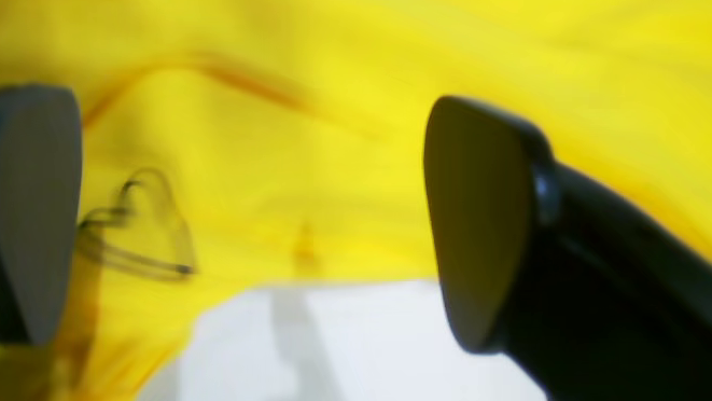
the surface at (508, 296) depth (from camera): 0.08 m.
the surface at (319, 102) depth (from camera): 0.22 m.
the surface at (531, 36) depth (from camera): 0.25 m.
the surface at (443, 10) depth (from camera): 0.24 m.
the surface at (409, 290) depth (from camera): 0.25 m.
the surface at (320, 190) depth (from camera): 0.21 m.
